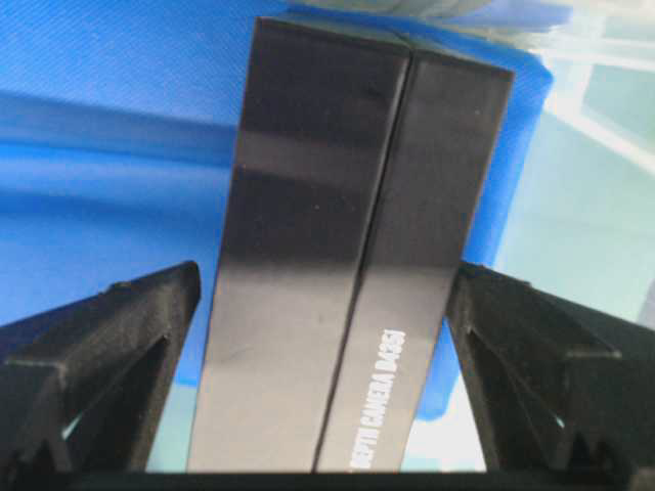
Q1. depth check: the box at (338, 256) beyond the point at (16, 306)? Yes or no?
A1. no

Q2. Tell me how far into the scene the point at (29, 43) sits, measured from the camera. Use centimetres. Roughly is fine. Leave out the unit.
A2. 21

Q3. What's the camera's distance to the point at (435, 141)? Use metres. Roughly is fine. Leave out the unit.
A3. 0.13

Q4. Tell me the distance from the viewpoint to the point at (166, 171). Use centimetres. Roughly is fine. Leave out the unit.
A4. 23

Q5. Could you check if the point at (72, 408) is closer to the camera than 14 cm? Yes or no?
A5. yes

